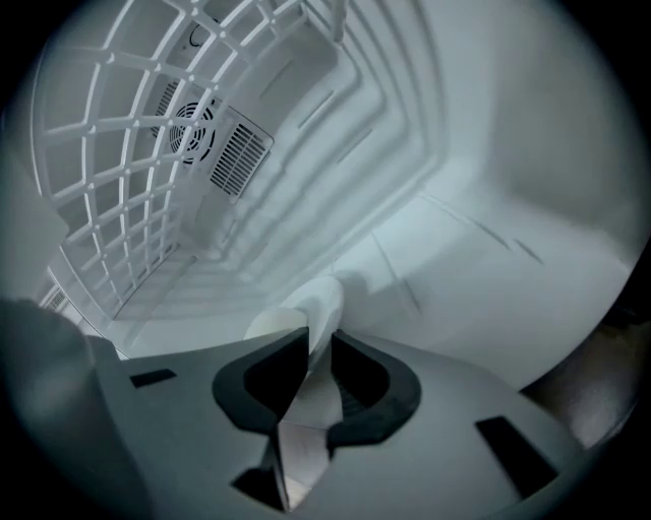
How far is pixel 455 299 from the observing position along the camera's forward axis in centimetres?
6.8

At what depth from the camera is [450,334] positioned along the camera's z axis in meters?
0.06

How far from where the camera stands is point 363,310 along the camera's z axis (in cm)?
11.6

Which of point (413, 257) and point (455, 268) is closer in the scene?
point (455, 268)

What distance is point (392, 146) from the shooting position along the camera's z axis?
14.9cm

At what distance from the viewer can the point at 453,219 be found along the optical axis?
9.2 centimetres

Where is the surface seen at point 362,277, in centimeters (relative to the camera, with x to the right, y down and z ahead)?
(3.5, 1.9, 13.7)

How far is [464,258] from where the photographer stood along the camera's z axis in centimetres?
7.4

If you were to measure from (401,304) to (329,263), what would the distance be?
124 mm

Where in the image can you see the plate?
[317,303]

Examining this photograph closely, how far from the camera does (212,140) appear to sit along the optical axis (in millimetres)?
136

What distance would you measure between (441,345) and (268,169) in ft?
0.76

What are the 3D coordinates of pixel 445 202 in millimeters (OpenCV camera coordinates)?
(101, -45, 105)

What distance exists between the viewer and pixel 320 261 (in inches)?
9.25

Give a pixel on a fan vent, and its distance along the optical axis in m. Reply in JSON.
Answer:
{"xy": [237, 157], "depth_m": 0.162}

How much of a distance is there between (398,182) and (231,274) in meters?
0.31

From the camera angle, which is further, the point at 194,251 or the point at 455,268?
the point at 194,251

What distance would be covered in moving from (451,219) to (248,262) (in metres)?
0.28

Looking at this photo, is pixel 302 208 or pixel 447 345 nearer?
pixel 447 345

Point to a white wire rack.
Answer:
[112,193]
